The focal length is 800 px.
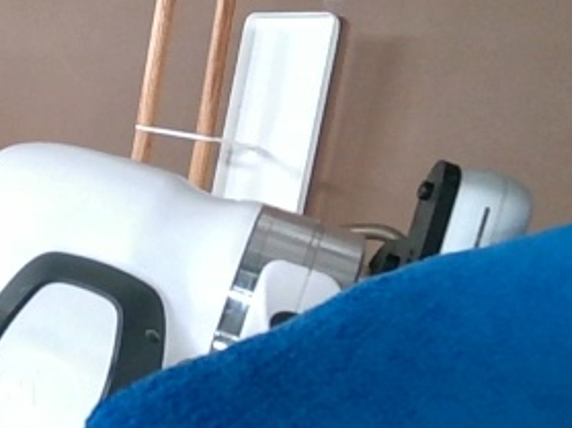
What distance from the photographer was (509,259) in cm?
18.6

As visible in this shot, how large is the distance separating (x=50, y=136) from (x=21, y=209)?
686mm

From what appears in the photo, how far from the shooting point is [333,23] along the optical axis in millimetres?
672

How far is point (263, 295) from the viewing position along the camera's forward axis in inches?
11.99

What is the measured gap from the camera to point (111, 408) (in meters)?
0.15

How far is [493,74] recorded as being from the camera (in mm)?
586

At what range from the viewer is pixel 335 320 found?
0.551 feet

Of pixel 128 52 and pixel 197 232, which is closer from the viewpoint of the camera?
pixel 197 232

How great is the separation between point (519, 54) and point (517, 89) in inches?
0.95

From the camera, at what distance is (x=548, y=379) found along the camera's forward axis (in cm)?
17.2

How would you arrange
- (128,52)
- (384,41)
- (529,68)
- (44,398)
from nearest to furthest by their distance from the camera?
(44,398) < (529,68) < (384,41) < (128,52)

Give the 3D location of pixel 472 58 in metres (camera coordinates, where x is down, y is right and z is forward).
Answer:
(-0.112, 0.131, 0.597)

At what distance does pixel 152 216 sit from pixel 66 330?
5.8 cm

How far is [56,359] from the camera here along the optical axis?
10.75 inches

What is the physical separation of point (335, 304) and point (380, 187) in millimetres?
469

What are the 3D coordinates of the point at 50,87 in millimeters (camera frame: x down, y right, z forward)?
(-161, -296, 968)

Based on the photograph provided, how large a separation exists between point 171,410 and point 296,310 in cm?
16.1

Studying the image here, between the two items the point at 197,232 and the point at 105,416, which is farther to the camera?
the point at 197,232

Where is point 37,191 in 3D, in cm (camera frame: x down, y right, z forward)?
(-0.9, -9.9, 30.6)

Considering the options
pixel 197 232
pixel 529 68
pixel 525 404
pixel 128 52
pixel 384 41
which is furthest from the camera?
pixel 128 52

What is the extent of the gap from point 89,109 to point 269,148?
0.30 metres

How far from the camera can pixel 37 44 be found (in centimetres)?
99.7

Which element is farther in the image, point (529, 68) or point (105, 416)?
point (529, 68)
